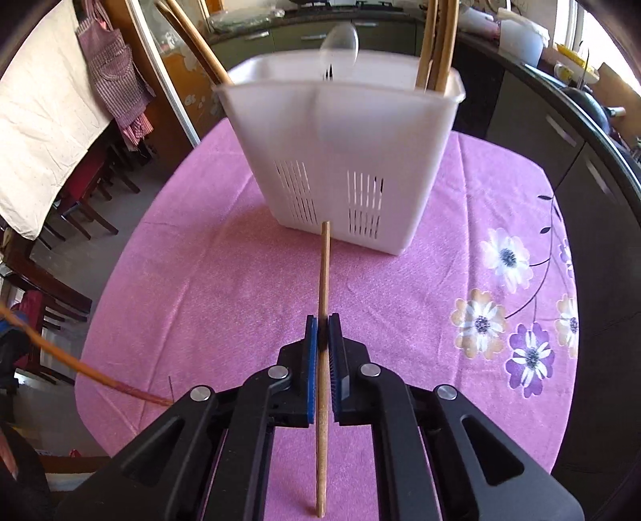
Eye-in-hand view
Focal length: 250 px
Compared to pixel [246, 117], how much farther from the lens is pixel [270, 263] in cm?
Depth difference is 10.5 centimeters.
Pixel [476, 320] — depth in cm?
Its depth is about 18.2 centimeters.
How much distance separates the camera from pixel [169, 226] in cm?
27.7 centimeters, roughly.
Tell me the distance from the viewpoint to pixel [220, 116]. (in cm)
Maybe 133.1 centimeters.
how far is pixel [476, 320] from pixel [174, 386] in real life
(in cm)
Around 28.5 centimeters, point to point.
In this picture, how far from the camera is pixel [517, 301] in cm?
About 18.2 centimeters from the camera.
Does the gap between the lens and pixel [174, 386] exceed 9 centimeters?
Yes
